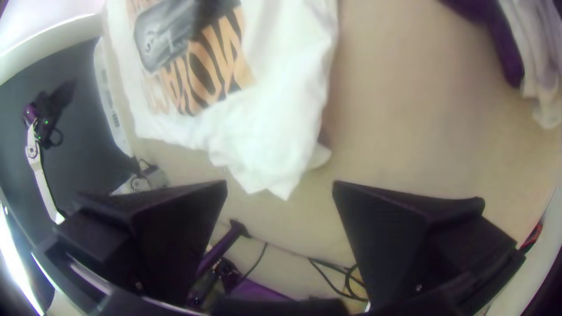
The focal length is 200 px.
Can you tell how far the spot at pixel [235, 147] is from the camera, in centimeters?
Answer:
26.8 centimeters
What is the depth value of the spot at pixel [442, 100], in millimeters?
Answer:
138 millimeters
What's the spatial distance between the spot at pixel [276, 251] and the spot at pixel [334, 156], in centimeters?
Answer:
30.5 centimeters
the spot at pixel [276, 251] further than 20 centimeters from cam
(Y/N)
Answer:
Y
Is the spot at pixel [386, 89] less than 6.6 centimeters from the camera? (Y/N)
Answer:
N
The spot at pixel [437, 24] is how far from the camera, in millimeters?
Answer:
112 millimeters
